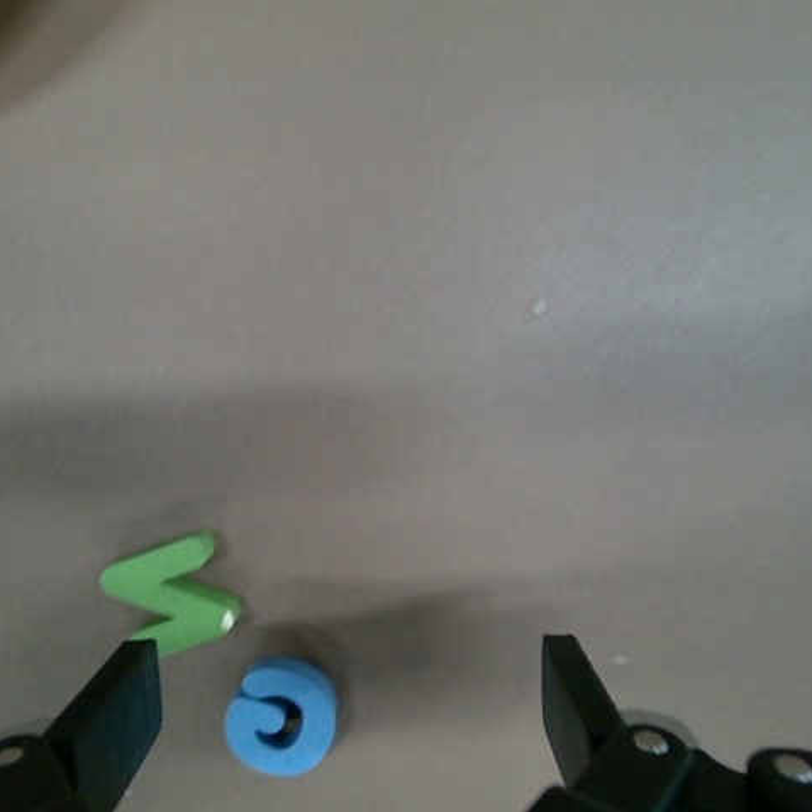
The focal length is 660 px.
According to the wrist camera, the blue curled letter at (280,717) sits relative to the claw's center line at 30 millimetres down.
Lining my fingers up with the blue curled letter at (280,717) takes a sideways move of 21 millimetres left.
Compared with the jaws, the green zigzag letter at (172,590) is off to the left.
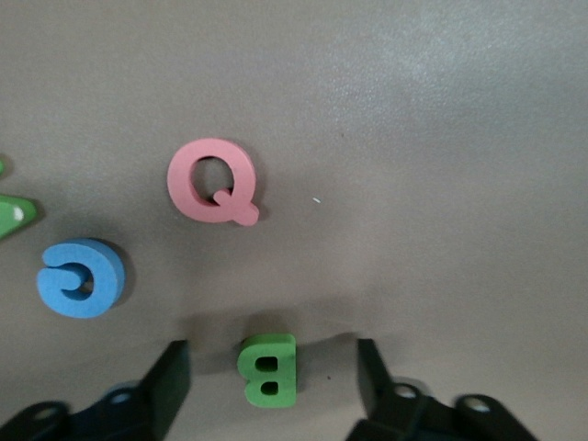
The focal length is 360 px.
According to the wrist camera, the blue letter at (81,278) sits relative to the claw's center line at 40 millimetres up.
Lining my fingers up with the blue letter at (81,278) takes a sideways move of 75 millimetres left.
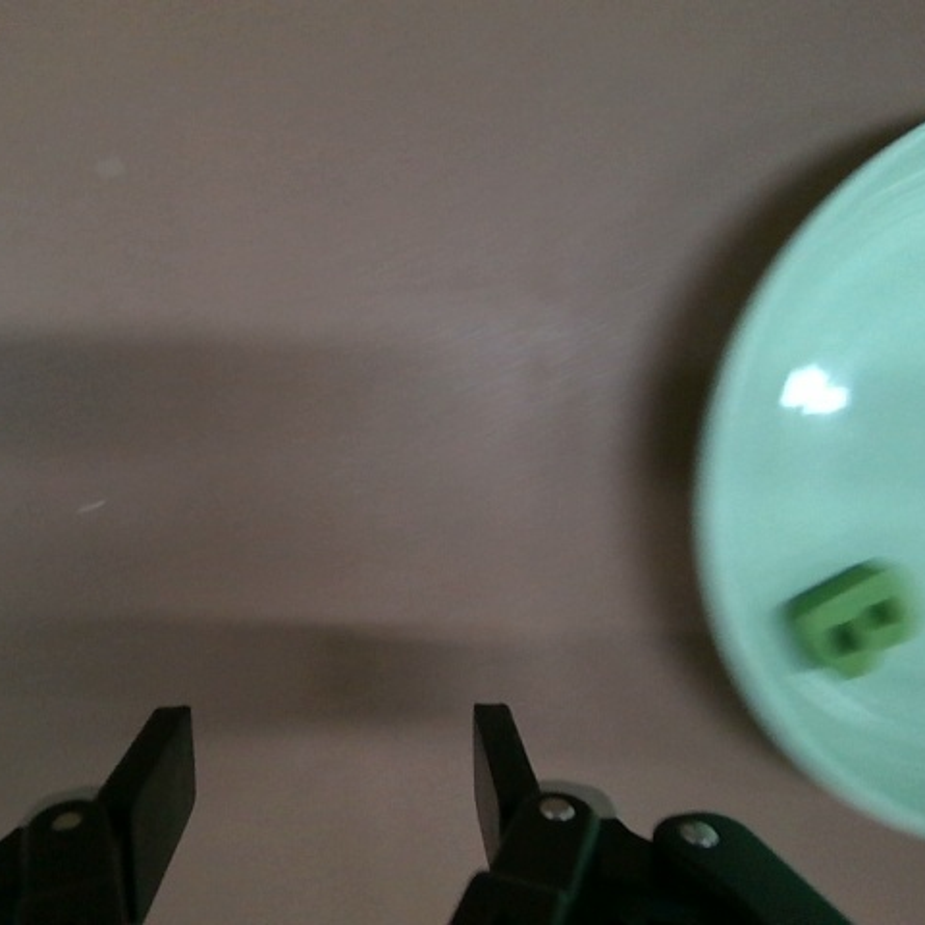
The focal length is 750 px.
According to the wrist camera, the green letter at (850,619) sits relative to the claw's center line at 14 millimetres up.
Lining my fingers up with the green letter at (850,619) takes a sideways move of 138 millimetres right.
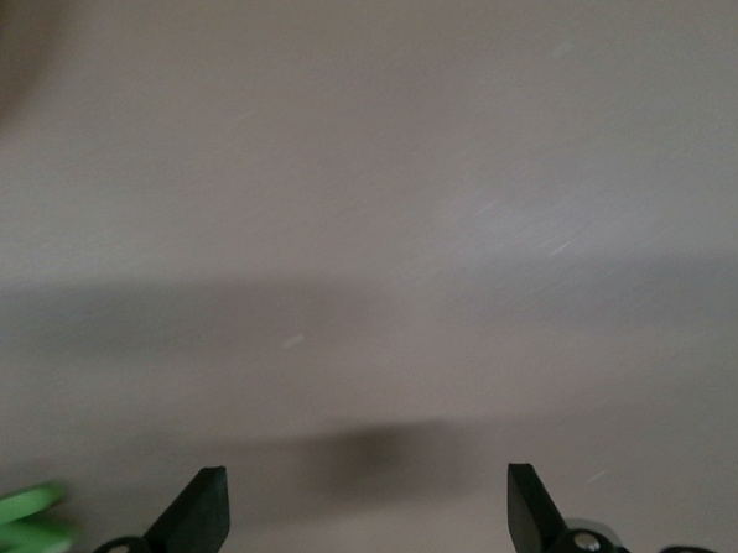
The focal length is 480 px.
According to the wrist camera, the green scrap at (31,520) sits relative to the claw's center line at 34 millimetres down.
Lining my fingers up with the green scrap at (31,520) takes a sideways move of 138 millimetres left.
